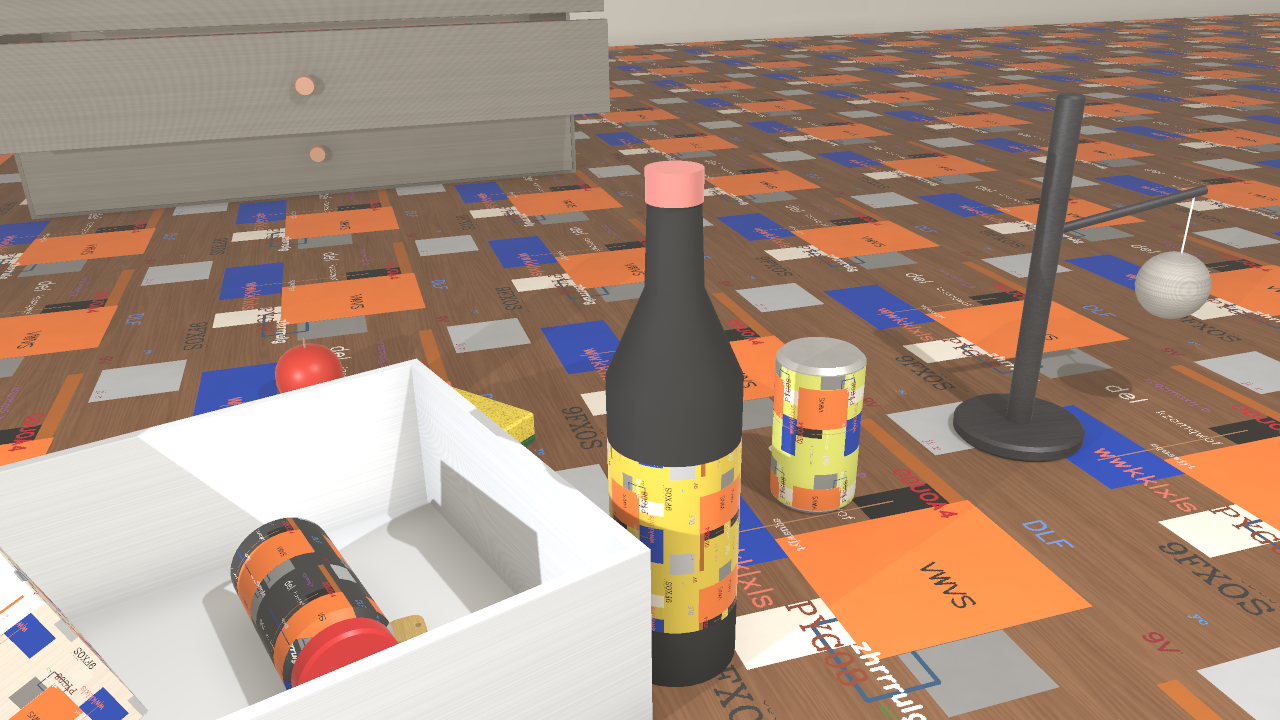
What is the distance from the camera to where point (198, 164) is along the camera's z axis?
1.575 metres

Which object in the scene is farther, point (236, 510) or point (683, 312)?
point (236, 510)

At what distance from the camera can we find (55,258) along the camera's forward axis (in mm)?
1354

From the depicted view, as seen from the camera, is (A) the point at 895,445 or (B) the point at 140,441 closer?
(B) the point at 140,441

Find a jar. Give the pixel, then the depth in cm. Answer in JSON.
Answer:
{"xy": [306, 601], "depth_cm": 54.8}

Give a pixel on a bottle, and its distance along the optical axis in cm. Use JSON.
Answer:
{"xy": [679, 437], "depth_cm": 50.6}

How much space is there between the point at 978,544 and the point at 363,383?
18.04 inches

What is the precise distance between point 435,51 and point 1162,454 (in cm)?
105.1

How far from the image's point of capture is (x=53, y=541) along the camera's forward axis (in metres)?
0.609

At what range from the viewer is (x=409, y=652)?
16.91 inches

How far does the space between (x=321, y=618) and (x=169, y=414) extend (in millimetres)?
469

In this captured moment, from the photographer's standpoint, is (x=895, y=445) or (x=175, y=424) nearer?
(x=175, y=424)

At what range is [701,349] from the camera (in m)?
0.501

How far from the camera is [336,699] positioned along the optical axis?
415 mm

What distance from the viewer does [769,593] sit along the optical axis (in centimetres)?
65.4

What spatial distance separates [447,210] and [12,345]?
65.9 centimetres

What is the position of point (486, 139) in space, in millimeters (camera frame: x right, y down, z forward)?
(-269, -386, 1701)

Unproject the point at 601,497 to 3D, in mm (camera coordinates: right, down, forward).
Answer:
(-30, 109, 767)

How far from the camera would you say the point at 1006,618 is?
0.627m
